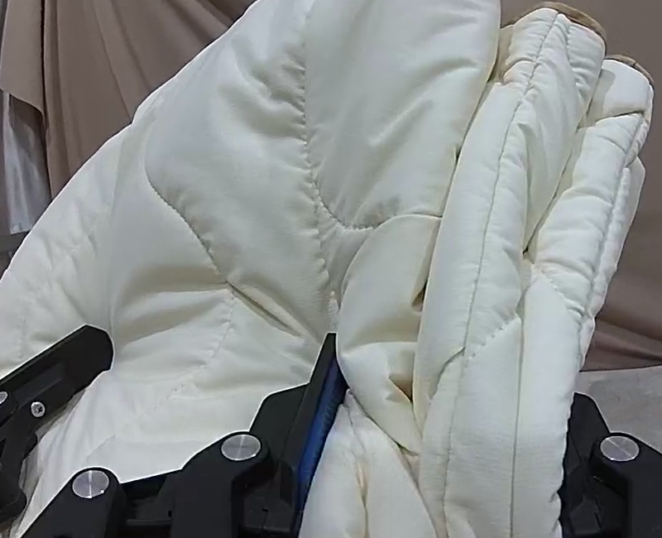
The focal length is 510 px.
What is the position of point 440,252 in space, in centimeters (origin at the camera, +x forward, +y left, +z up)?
(9.2, -2.0, 0.3)

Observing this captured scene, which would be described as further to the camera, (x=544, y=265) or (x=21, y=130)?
(x=21, y=130)

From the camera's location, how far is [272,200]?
126mm

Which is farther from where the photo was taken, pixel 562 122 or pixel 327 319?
pixel 327 319

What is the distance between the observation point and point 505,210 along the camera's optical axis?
0.294 ft

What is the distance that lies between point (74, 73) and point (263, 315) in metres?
0.86

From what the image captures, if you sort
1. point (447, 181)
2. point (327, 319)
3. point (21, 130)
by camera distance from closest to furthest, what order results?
point (447, 181) → point (327, 319) → point (21, 130)

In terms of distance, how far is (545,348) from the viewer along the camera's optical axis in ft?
0.27

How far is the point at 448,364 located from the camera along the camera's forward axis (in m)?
0.09

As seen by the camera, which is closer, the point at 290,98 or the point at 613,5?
the point at 290,98

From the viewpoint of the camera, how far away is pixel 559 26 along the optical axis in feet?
0.37

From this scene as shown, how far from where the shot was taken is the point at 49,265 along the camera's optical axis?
0.17 meters

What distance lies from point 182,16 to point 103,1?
20.8cm

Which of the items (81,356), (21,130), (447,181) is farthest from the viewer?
(21,130)

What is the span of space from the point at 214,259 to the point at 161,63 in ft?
2.21

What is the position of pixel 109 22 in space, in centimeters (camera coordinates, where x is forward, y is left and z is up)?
(72.5, 38.2, 38.7)

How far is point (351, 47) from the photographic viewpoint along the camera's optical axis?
117 millimetres

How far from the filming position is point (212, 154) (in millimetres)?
134

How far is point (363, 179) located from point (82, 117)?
86.6 cm

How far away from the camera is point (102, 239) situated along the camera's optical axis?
0.17m

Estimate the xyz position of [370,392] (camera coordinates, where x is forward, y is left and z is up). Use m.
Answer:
(0.099, -0.007, -0.024)

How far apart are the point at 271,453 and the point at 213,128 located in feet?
0.29

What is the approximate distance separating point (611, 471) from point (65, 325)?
16.4 cm
